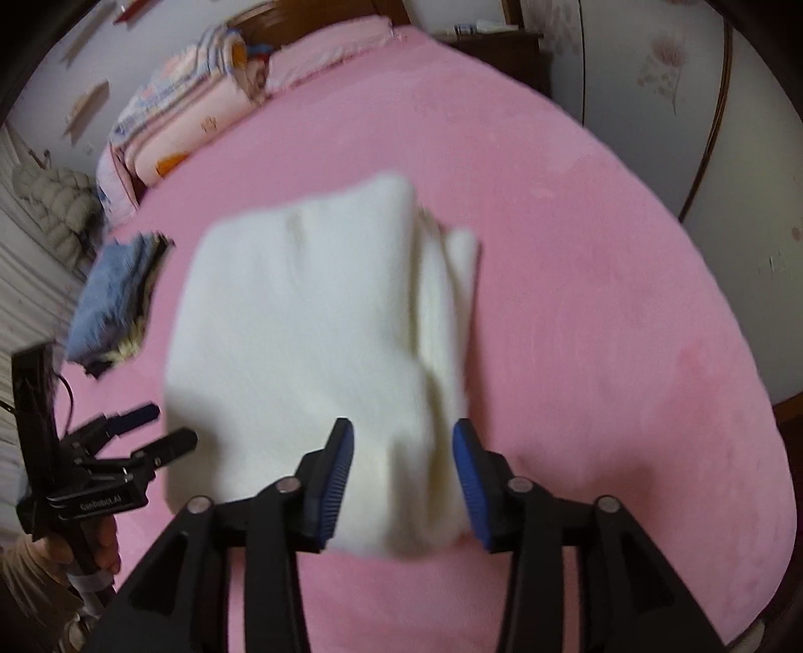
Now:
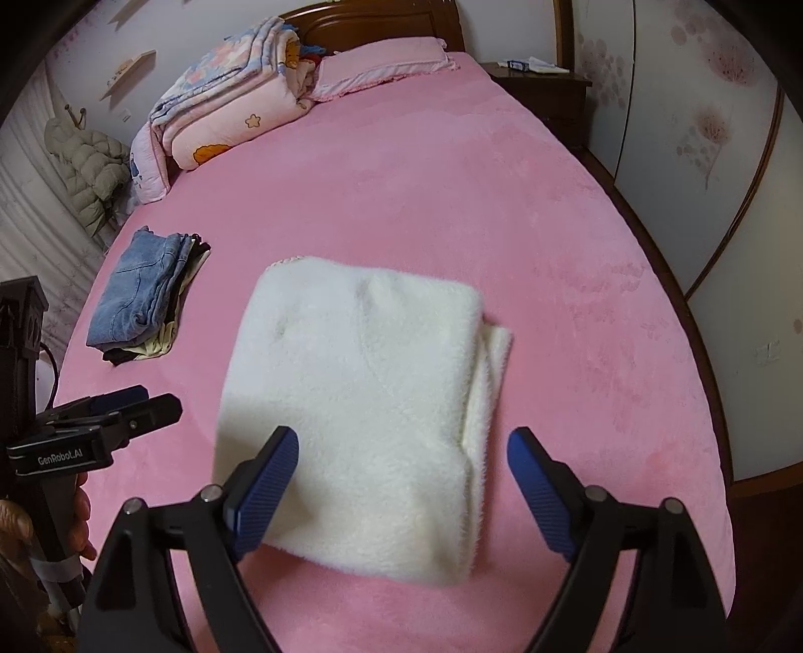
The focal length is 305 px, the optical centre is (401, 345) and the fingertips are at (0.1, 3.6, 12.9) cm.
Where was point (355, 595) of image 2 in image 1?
[334, 582]
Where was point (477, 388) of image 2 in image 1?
[430, 282]
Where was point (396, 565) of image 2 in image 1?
[350, 532]
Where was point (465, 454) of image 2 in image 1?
[424, 361]
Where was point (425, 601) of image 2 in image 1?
[418, 581]
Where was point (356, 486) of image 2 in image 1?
[297, 433]
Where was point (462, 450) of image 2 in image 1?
[418, 356]
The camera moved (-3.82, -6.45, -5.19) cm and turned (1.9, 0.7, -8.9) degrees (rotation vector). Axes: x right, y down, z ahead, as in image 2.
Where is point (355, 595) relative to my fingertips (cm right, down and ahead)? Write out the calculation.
In image 1: (334, 582)
Lens distortion: too large to triangulate
Estimated depth ≈ 21.1 cm
Right of the camera ≈ -4.3 cm
Down from the camera ≈ 23.2 cm
Offset = (right, down, depth) - fingertips = (-4.3, 23.2, 21.1) - (0.1, 3.6, 12.9) = (-4.4, 19.6, 8.2) cm
Would the fingertips close on that exact spot? no
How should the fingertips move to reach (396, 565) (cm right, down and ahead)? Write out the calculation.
In image 1: (350, 532)
Lens distortion: too large to triangulate
Estimated depth ≈ 18.4 cm
Right of the camera ≈ -0.4 cm
Down from the camera ≈ 16.3 cm
Offset = (right, down, depth) - fingertips = (-0.4, 16.3, 18.4) - (0.1, 3.6, 12.9) = (-0.5, 12.7, 5.5) cm
Would the fingertips close on that exact spot? no
